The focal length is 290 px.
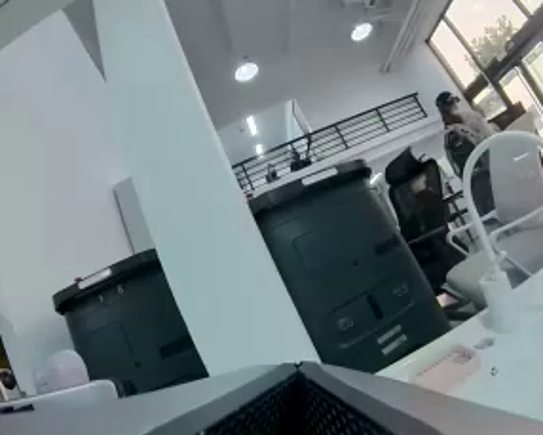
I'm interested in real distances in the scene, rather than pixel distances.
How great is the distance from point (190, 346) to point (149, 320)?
0.541ft

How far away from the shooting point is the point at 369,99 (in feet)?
20.990

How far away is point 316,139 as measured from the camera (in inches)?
250.67

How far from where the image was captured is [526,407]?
0.268 m

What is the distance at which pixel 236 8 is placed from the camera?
4.645 m

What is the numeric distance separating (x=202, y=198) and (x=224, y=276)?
17.3 cm

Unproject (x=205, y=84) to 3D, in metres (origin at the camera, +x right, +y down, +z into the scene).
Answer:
(-1.485, -2.937, 6.024)

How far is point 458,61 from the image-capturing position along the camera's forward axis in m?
4.883

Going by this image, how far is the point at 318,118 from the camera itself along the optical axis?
636.2 cm

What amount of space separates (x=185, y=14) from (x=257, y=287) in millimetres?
5625

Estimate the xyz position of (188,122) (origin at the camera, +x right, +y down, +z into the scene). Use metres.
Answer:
(-0.195, -0.222, 0.650)

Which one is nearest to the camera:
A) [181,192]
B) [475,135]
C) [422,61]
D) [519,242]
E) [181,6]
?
[181,192]

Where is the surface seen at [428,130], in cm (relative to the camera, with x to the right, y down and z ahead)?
(363.7, -209.0, 596.6)

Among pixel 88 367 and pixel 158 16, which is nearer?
pixel 158 16

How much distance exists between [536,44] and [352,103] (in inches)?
158.69

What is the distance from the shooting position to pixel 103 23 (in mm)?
732

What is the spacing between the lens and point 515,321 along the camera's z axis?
414 mm

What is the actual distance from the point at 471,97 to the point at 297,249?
248.74 inches

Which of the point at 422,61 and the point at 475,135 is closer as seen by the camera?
the point at 475,135

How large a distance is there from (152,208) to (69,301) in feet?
1.890

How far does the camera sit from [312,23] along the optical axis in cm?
543.2

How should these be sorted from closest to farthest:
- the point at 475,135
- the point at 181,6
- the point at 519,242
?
the point at 519,242, the point at 475,135, the point at 181,6

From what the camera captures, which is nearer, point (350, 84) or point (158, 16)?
point (158, 16)
